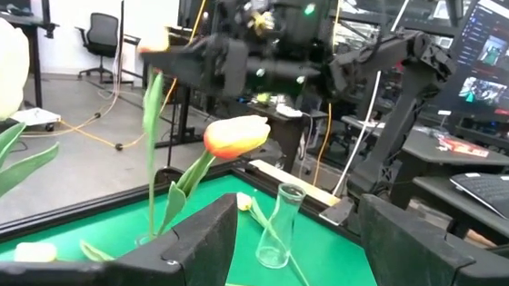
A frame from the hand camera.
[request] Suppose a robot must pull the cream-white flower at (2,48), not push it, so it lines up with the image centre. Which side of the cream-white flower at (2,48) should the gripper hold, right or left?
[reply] right
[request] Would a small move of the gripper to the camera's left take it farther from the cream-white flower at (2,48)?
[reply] no
